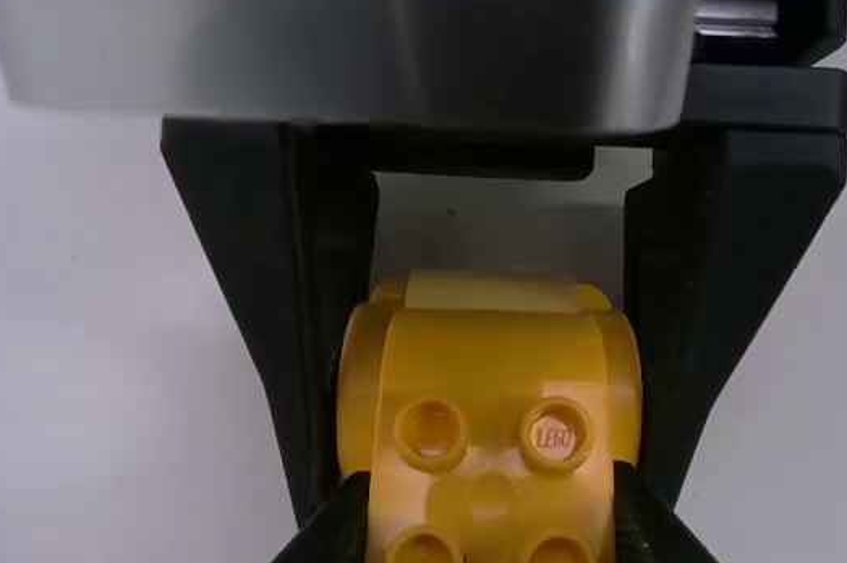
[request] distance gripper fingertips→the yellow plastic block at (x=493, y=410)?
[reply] 18 millimetres
